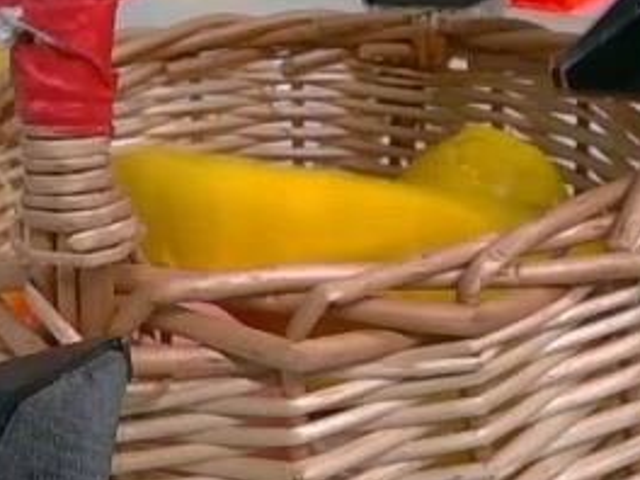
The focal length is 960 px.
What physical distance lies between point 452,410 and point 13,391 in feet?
0.291

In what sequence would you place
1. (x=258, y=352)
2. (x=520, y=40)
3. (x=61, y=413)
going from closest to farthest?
(x=61, y=413), (x=258, y=352), (x=520, y=40)

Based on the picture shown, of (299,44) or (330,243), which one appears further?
(299,44)

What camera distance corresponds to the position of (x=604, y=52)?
6.52 inches

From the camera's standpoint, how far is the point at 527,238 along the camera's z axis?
0.152 metres

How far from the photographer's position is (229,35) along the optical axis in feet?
1.005

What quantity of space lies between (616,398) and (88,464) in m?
0.110

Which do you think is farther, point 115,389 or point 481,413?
point 481,413

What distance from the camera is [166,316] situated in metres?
0.146

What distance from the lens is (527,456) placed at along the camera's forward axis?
15.9 centimetres

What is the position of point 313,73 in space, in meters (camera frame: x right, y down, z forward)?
(-0.001, -0.053, 0.314)

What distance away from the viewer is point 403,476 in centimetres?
15.7

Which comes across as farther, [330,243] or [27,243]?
[330,243]

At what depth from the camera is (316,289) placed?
0.144 meters

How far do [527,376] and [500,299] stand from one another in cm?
1.6

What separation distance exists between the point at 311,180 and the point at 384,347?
9.2 centimetres

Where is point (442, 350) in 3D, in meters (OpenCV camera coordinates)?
(0.019, 0.017, 0.148)

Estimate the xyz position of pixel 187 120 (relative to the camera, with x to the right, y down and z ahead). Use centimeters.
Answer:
(-4.2, -3.8, 31.4)

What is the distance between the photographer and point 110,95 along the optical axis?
14.1 cm

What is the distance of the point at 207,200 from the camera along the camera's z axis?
0.230 m

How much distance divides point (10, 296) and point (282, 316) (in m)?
0.043

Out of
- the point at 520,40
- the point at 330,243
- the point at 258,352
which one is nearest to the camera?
the point at 258,352
